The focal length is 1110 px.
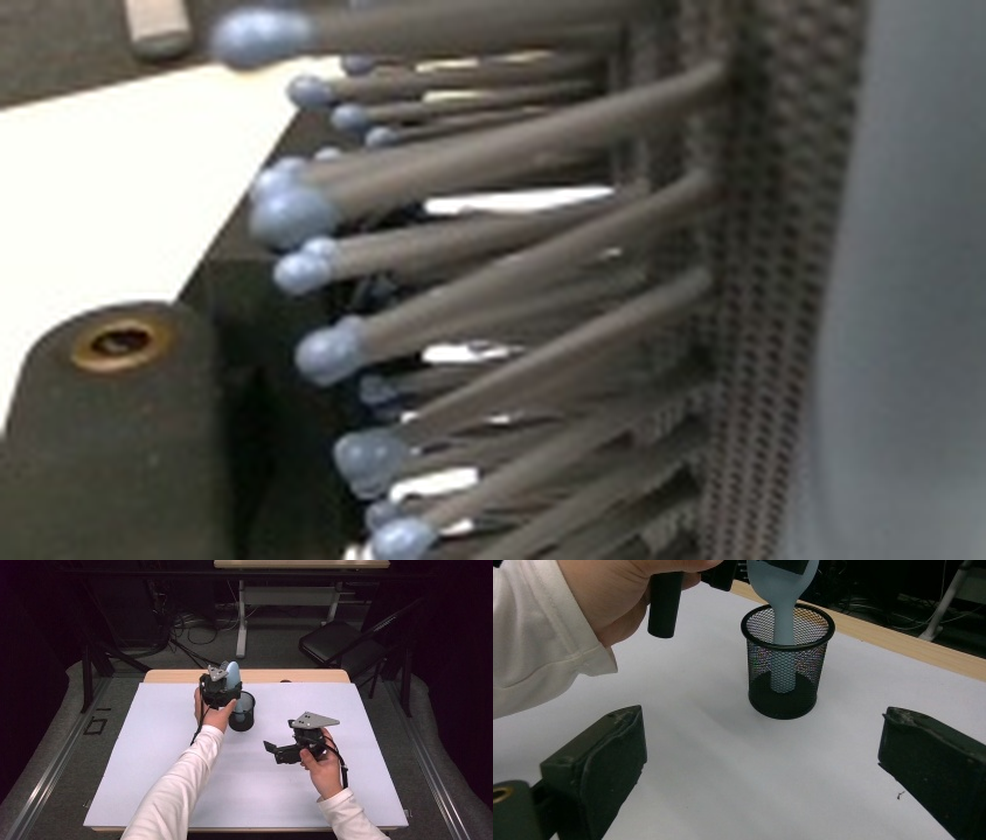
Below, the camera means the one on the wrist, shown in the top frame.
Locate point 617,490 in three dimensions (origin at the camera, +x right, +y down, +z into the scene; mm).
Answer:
(9, 15, 81)

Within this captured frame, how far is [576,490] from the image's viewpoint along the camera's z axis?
81mm

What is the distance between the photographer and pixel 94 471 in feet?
0.22

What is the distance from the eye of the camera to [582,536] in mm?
83

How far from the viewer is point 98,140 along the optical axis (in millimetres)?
348

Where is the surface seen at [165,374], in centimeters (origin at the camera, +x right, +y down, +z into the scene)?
(-2.1, 0.6, 7.6)

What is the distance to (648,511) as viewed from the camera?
0.08m

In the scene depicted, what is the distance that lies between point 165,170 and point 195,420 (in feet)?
0.92

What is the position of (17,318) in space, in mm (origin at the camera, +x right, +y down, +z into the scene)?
(-116, 9, 284)

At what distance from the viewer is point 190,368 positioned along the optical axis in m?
0.08

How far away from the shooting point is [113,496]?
0.07 meters

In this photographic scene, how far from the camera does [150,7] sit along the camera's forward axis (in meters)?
1.31

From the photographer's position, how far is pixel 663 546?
0.09 metres
